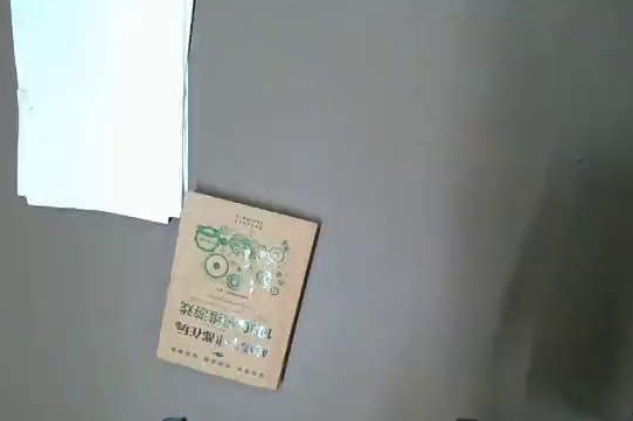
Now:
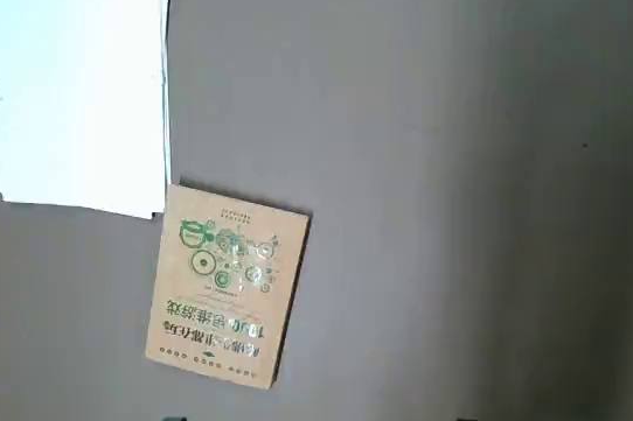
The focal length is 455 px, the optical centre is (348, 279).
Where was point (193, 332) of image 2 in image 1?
[204, 333]
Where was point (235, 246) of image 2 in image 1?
[247, 250]
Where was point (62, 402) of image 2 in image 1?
[73, 400]
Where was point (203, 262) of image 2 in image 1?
[216, 266]
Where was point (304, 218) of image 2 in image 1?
[313, 225]
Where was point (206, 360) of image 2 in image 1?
[215, 361]
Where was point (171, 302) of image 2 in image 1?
[183, 303]
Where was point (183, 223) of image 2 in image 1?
[199, 227]
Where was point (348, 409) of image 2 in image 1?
[352, 411]
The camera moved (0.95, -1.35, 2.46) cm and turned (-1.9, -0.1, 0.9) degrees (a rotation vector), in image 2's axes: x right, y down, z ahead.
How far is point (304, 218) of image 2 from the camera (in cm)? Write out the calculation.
Match in image 1: (313, 225)
Lens distortion: small
Without the rotation = (313, 225) rotated by (1.9, 0.1, -0.9) degrees = (313, 210)
Disparity in x = 313 − 304 = 9 px, too small to triangulate
Depth by eye ≈ 54.1 cm
